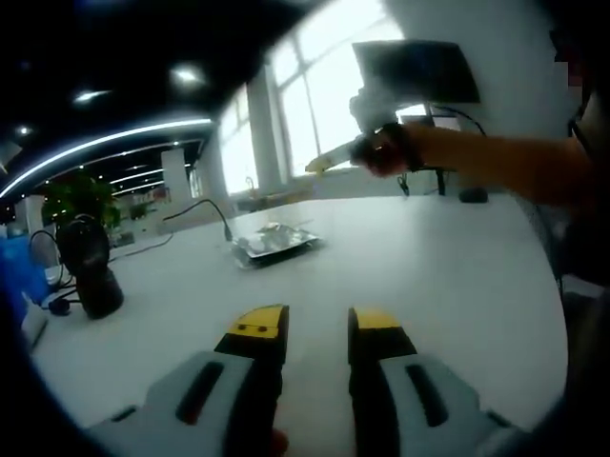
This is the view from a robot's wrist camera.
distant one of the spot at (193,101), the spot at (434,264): the spot at (193,101)
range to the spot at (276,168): 2.43 m
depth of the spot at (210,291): 0.25 m
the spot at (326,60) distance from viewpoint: 1.46 m
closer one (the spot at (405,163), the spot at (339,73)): the spot at (405,163)
